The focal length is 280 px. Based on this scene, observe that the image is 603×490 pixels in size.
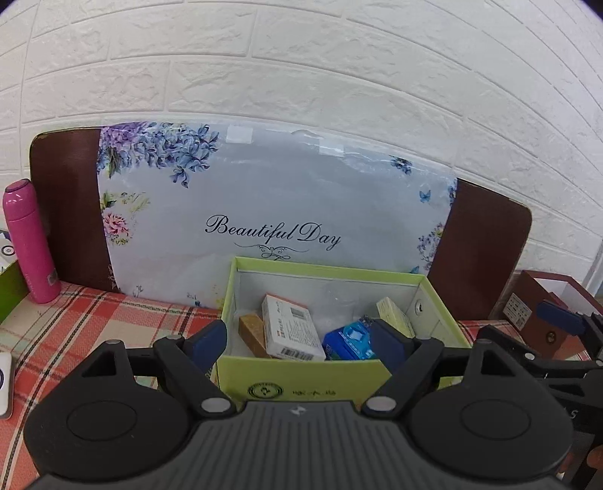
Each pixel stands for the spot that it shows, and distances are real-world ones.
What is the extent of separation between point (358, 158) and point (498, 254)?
0.31 m

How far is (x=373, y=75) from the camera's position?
286mm

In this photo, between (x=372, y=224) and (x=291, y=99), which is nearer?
(x=291, y=99)

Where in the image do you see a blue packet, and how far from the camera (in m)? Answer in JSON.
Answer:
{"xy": [351, 339], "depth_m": 0.309}

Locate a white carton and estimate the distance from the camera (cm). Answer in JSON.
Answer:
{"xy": [290, 328], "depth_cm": 32.3}

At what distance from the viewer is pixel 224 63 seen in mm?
269

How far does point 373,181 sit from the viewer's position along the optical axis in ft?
1.08

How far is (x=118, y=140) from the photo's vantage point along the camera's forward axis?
0.918 feet

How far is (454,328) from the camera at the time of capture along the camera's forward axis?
302 millimetres

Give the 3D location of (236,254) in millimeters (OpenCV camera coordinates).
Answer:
(-81, -1, 367)

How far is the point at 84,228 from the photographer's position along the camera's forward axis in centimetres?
32.9

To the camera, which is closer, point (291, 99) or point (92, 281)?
point (291, 99)

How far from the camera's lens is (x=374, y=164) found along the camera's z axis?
12.66 inches

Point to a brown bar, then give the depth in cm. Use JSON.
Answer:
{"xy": [253, 334], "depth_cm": 32.0}

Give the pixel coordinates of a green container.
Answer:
[11,287]

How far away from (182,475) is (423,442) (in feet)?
0.16

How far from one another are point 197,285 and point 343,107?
0.31m

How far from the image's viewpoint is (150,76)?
0.865 ft

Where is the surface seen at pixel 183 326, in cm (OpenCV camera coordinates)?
(-15.6, 9.7, 35.4)

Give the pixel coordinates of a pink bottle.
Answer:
(28, 241)

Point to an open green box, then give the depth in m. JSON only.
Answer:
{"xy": [294, 388], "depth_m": 0.257}

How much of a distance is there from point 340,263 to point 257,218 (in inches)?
5.08

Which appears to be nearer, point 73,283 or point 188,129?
point 188,129
